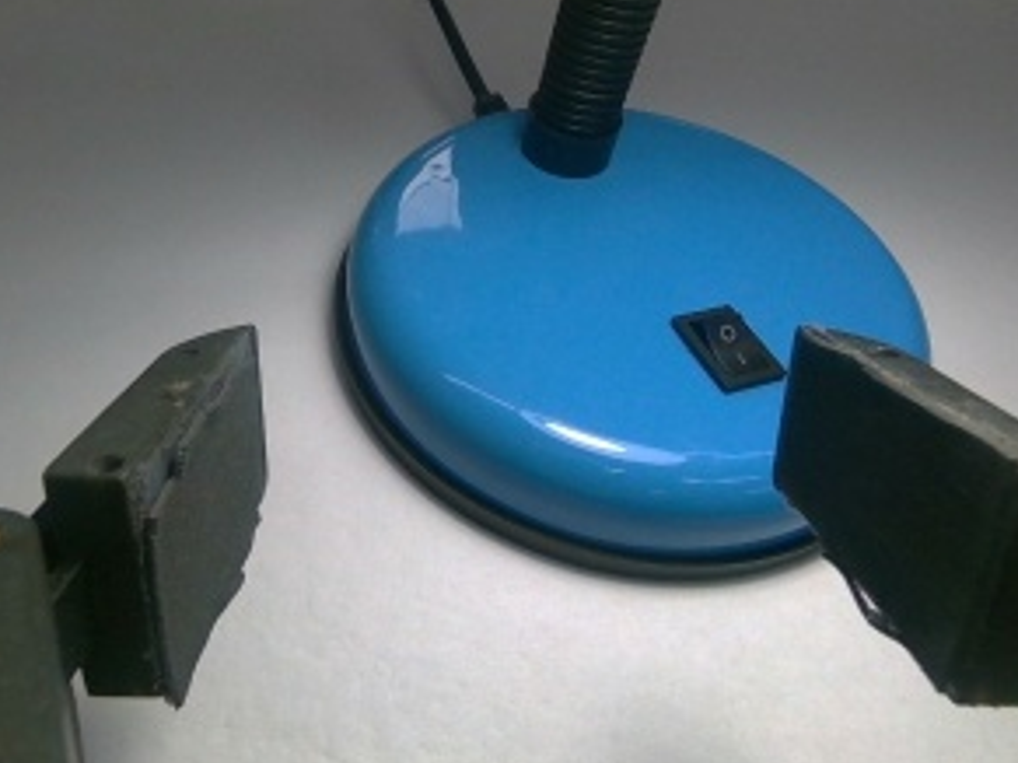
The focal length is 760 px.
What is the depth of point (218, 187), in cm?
21.9
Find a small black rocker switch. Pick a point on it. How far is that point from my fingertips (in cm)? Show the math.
Where the fingertips would meet: pixel (512, 377), depth: about 11.2 cm
Small black rocker switch: pixel (725, 348), depth: about 15.5 cm
Forward = object depth - fingertip depth = 15.5 - 11.2 = 4.3 cm
Right of the fingertips: about 4.8 cm
Down from the fingertips: about -0.5 cm
Distance = sqrt(forward^2 + right^2 + down^2) = sqrt(4.3^2 + 4.8^2 + (-0.5)^2) = 6.5 cm
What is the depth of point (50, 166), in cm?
21.9
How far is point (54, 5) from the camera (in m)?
0.288
